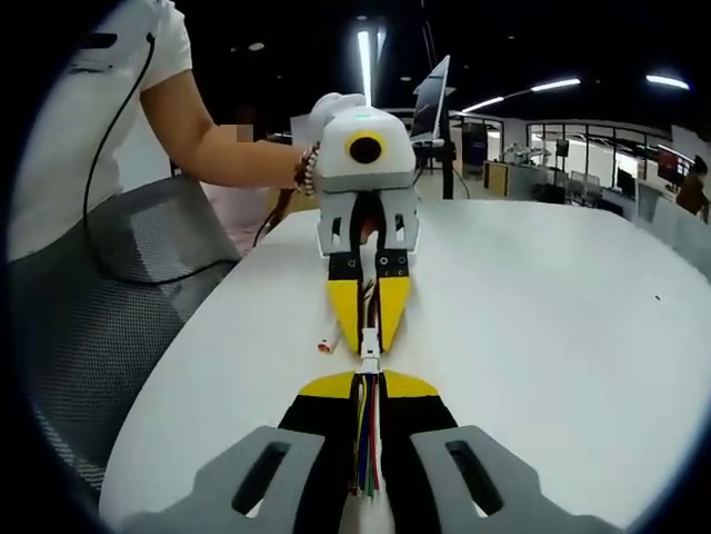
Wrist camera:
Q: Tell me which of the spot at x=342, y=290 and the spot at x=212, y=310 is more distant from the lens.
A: the spot at x=212, y=310
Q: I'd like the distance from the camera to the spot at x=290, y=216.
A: approx. 21.4in
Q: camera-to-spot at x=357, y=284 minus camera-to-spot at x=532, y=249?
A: approx. -4.7in
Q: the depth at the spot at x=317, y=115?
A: approx. 6.2in
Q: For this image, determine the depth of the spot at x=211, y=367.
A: approx. 5.7in
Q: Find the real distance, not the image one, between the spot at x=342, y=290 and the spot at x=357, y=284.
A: approx. 0.4in
